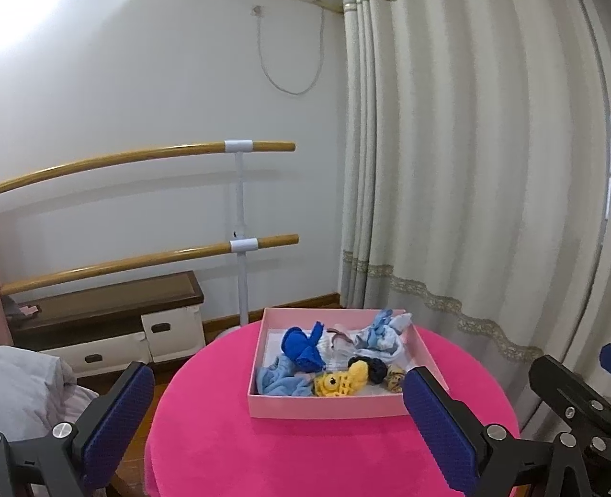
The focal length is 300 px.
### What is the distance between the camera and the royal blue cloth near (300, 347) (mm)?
479 mm

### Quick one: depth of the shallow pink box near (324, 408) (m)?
0.373 m

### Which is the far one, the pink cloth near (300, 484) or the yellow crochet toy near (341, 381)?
the yellow crochet toy

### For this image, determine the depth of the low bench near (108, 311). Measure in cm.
116.3 cm

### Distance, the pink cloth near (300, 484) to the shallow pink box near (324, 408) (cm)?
11.4 cm

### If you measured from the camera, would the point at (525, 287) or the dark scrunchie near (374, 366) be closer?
the dark scrunchie near (374, 366)

